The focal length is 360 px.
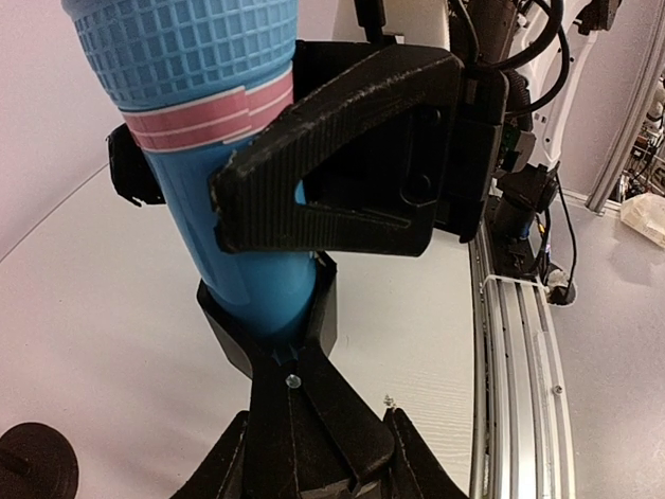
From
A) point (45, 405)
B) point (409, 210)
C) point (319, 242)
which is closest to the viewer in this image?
point (319, 242)

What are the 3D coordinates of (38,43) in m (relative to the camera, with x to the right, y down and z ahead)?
(-0.497, -0.348, 0.397)

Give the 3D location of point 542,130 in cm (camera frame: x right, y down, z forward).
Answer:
(25.8, -14.3, 37.3)

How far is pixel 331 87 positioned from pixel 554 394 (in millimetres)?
410

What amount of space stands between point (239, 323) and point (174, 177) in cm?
5.1

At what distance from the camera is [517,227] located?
496 mm

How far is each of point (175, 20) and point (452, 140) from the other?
9.4 cm

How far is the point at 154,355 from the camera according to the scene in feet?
1.14

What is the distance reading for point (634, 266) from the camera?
51.8 cm

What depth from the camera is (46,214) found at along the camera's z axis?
1.740ft

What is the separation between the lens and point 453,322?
420 millimetres

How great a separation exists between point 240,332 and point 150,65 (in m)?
0.07

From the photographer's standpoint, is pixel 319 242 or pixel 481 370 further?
pixel 481 370

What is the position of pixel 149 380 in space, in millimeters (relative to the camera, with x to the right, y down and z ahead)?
(-188, 138, 325)

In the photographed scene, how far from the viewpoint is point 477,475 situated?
0.28 meters

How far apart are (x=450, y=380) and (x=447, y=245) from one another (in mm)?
228

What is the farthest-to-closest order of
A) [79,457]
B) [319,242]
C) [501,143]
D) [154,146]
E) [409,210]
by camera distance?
[79,457]
[501,143]
[409,210]
[319,242]
[154,146]

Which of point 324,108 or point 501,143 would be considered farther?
point 501,143

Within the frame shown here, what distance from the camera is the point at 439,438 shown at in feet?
1.02

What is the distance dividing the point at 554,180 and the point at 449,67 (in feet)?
1.44

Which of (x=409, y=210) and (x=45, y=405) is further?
(x=45, y=405)

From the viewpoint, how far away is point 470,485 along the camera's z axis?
0.896 ft

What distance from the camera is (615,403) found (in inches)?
12.68
